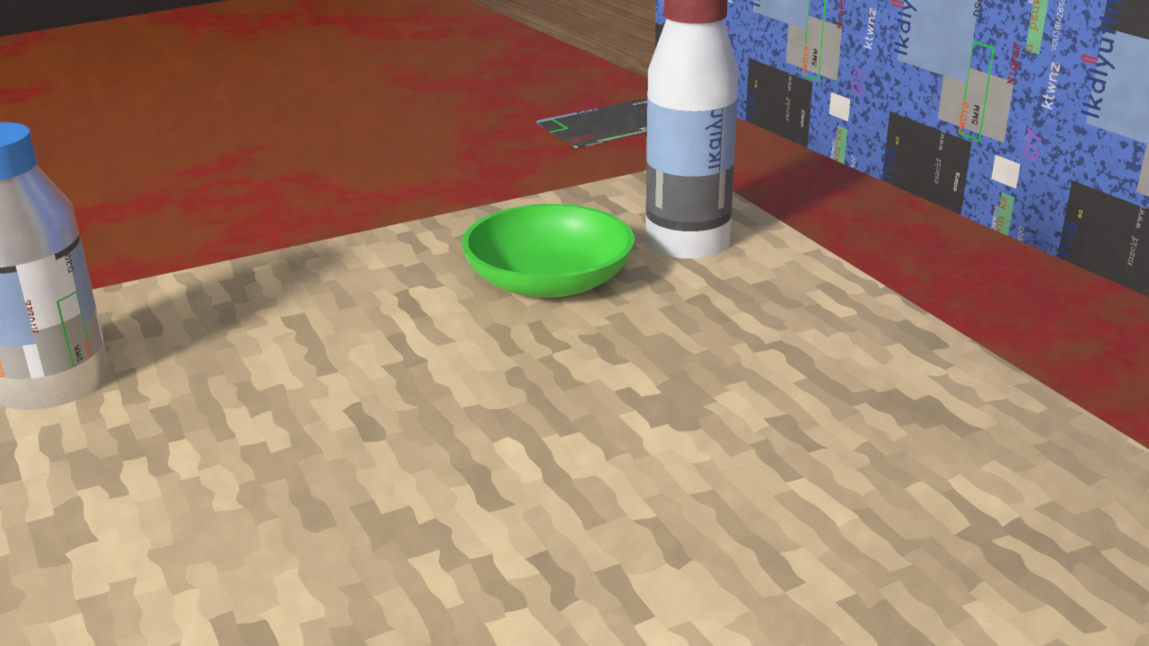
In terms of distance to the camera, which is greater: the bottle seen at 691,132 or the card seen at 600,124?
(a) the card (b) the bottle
a
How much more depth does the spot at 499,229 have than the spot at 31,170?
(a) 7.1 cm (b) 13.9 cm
b
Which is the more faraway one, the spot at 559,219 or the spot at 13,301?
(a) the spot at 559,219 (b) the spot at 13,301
a
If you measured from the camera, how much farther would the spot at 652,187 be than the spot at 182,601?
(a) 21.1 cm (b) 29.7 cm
a
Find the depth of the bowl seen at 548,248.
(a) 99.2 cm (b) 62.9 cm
b
